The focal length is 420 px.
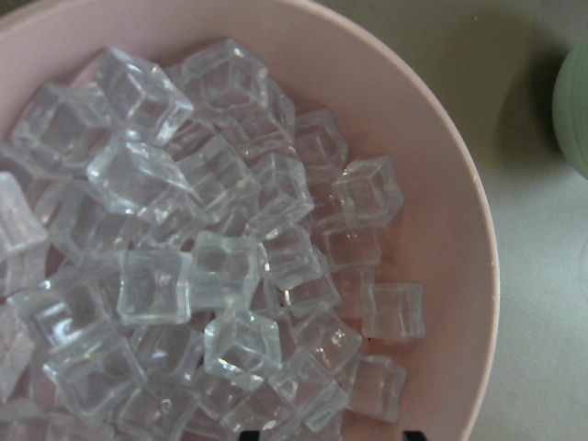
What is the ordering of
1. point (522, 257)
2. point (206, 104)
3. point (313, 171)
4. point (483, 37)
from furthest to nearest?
point (522, 257) → point (483, 37) → point (313, 171) → point (206, 104)

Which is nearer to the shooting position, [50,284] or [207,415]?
[50,284]

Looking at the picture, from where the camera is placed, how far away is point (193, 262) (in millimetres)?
158

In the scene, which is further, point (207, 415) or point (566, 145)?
point (566, 145)

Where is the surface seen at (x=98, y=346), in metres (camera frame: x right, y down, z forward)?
(-0.069, 0.045, 0.148)

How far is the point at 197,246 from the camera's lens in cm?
16.0

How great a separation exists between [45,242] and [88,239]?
13 mm

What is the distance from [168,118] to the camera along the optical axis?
0.145m

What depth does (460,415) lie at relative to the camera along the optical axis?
0.167 m

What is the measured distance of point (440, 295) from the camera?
186 mm

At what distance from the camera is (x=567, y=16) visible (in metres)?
0.317

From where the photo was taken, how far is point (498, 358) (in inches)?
12.02

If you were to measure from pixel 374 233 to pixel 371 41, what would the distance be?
0.089 m

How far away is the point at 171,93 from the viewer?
0.143 m

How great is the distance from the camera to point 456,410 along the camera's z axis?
16.9 centimetres

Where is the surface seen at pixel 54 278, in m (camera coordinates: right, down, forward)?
(-0.082, 0.020, 0.144)

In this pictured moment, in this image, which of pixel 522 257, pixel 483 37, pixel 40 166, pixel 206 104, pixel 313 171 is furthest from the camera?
pixel 522 257

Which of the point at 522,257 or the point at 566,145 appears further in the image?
the point at 522,257

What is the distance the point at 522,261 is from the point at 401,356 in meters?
0.168

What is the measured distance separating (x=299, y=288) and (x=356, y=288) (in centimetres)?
3.1

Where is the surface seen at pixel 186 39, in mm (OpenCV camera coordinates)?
(-36, -60, 141)

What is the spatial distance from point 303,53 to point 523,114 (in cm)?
22.2

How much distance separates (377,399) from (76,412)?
0.116m
